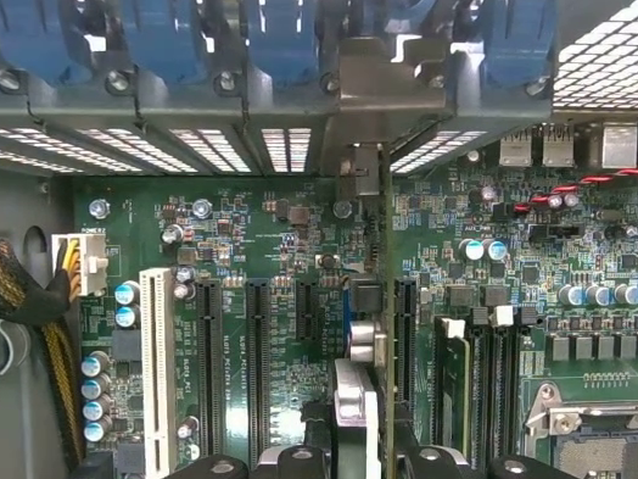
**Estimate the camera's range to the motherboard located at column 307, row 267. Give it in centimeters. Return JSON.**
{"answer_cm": 20.3}

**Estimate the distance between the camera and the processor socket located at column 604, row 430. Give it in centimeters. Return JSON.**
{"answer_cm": 20.9}

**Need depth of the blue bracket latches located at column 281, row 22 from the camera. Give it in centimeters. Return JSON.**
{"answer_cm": 8.1}

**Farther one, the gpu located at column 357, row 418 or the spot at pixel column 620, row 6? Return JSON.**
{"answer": "gpu located at column 357, row 418"}

